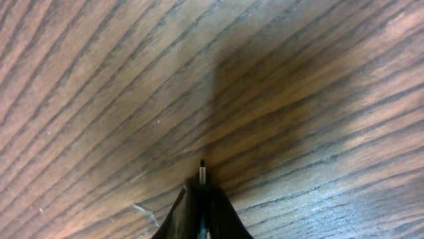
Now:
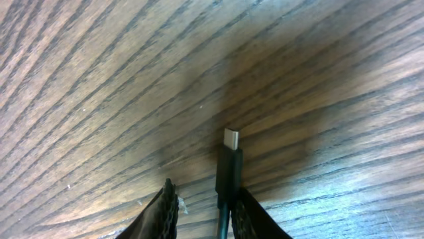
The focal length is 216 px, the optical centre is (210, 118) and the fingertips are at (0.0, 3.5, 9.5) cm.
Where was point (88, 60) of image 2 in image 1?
[48, 84]
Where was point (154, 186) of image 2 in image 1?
[124, 201]
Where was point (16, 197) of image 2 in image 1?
out of view
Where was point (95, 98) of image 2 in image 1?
[58, 121]
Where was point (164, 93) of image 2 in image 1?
[122, 111]
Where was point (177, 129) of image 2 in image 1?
[139, 145]
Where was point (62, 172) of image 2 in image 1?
[33, 197]
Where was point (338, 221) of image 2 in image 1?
[300, 220]
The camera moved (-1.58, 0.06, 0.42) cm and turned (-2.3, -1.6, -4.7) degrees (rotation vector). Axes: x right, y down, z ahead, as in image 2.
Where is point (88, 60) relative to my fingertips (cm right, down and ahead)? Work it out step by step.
In image 1: (48, 84)
Lens distortion: small
Without the rotation = (48, 84) rotated by (2.3, 1.6, 4.7) degrees = (60, 63)
Parallax in x = 60 − 88 = -28 px
Pixels from centre = 60 − 210 = -150 px
Depth = (focal length × move right − pixels from centre × move ahead) / parallax = (216 × (-1.58) − (-150) × 0.42) / (-28) = (-341.28 − (-63)) / (-28) = -278.28 / (-28) = 9.9 cm
Right of the camera = (x − centre x) × depth / focal length = (88 − 210) × 9.9 / 216 = -5.6 cm
Down from the camera = (y − centre y) × depth / focal length = (60 − 118) × 9.9 / 216 = -2.7 cm
From the fingertips = (right, down, depth) − fingertips = (-5.6, -2.7, 9.9) − (0.0, 3.5, 9.5) = (-5.6, -6.2, 0.4) cm
Would closing now pinch that exact spot? no
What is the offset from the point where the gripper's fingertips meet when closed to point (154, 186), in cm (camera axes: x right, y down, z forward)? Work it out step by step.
In image 1: (124, 201)
Lens distortion: small
Without the rotation = (124, 201) rotated by (2.3, 1.6, 4.7) degrees = (126, 184)
Parallax in x = 126 − 154 = -28 px
Pixels from centre = 126 − 210 = -84 px
Depth = (focal length × move right − pixels from centre × move ahead) / parallax = (216 × (-1.58) − (-84) × 0.42) / (-28) = (-341.28 − (-35.28)) / (-28) = -306 / (-28) = 10.9 cm
Right of the camera = (x − centre x) × depth / focal length = (154 − 210) × 10.9 / 216 = -2.8 cm
Down from the camera = (y − centre y) × depth / focal length = (186 − 118) × 10.9 / 216 = 3.4 cm
From the fingertips = (right, down, depth) − fingertips = (-2.8, 3.4, 10.9) − (0.0, 3.5, 9.5) = (-2.8, -0.1, 1.4) cm
Would closing now pinch that exact spot? maybe
